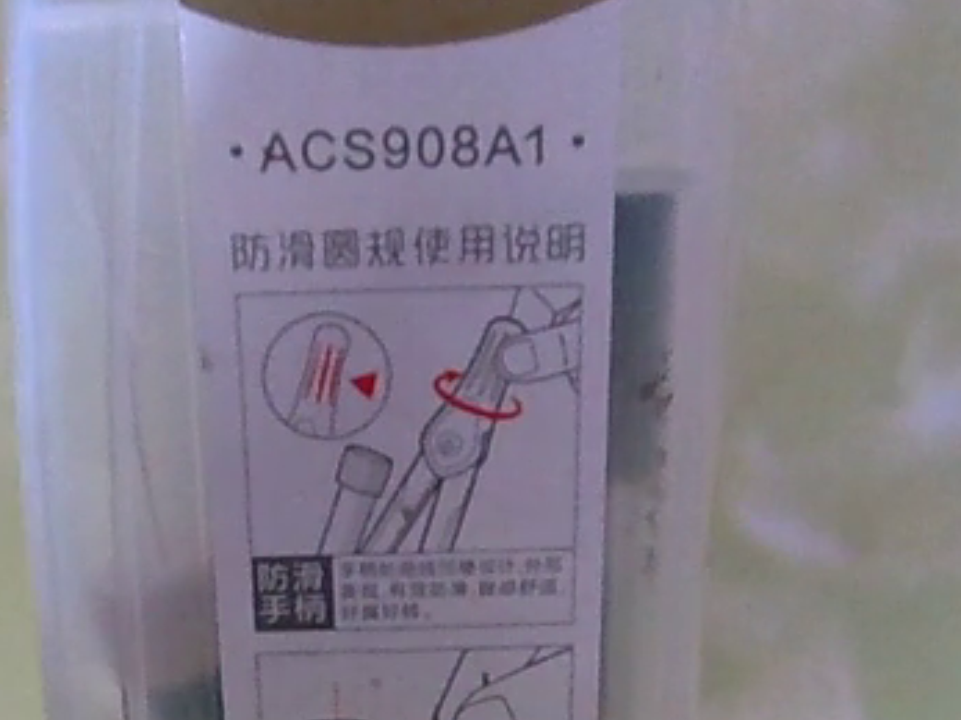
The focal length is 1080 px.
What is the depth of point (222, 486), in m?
0.069
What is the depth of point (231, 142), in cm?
6.5
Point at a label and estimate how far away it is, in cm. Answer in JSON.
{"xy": [397, 31], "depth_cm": 6.3}
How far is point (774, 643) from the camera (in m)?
0.143
